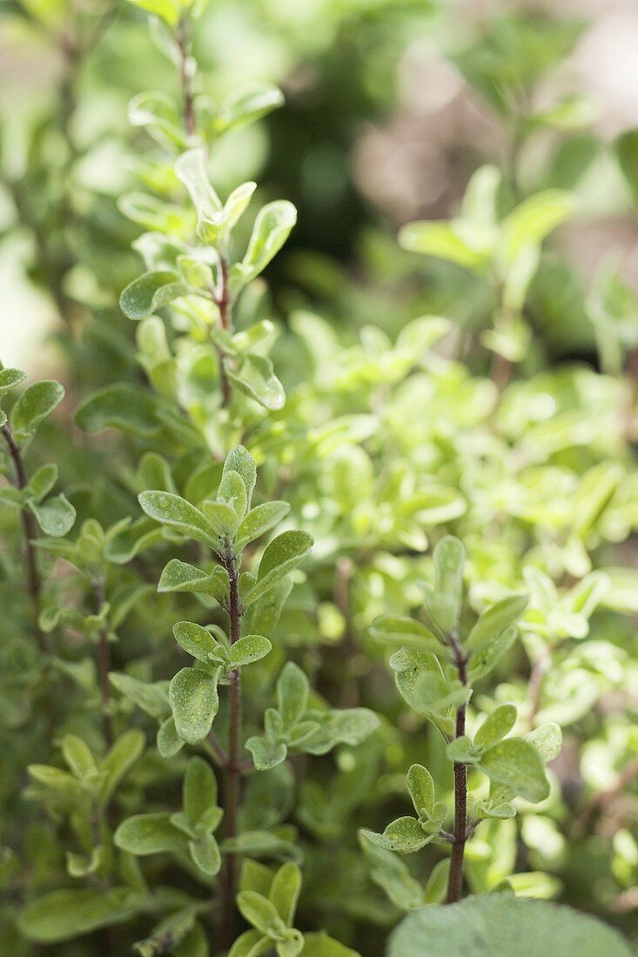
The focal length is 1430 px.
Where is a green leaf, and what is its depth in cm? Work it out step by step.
Location: (78, 912)
Edge pixels: (19, 925), (148, 898)
Size in pixels = √((148 − 19)² + (925 − 898)²) = 132 px
Actual size ≈ 2.8 cm
Depth = focal length × actual size / size in pixels = 1430 × 2.8 / 132 = 30.3 cm
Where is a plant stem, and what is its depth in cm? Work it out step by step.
Location: (232, 764)
Edge pixels: (230, 945), (232, 554)
Size in pixels = √((232 − 230)² + (945 − 554)²) = 391 px
Actual size ≈ 8.1 cm
Depth = focal length × actual size / size in pixels = 1430 × 8.1 / 391 = 29.6 cm
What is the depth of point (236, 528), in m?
0.260
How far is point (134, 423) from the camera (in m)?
0.316
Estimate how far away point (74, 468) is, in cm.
36.9
